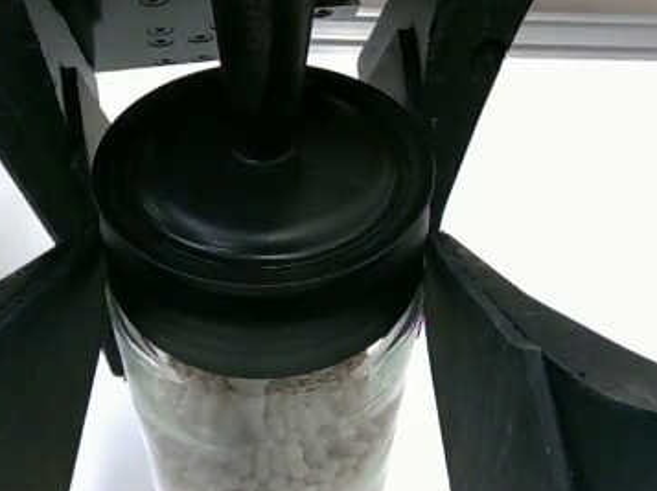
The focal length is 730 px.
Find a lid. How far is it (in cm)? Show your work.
Location: (262, 182)
Edges: (109, 265), (378, 92)
Apparent size = √((378 - 109)² + (265 - 92)²) = 320 px
True size ≈ 5.9 cm
Distance = focal length × true size / apparent size = 730 × 5.9 / 320 = 13.5 cm
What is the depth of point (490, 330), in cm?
9.4
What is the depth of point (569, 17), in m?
0.627
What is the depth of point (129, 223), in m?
0.119
